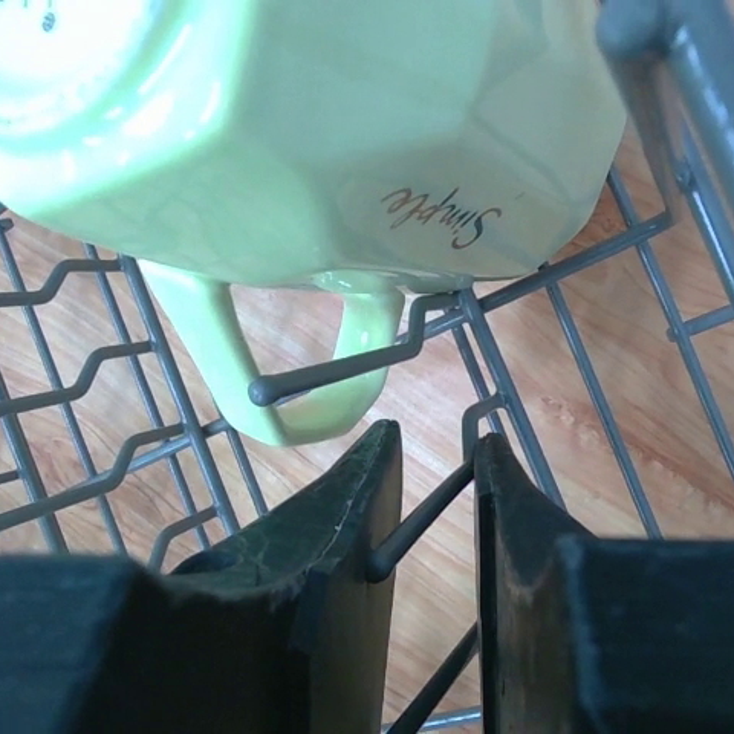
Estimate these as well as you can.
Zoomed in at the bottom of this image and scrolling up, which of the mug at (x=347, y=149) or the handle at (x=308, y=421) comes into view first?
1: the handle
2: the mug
1
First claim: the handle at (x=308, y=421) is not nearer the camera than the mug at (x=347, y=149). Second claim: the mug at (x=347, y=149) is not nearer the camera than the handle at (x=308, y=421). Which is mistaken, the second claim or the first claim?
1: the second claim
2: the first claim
1
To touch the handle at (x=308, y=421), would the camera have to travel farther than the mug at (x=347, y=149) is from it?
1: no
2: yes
2
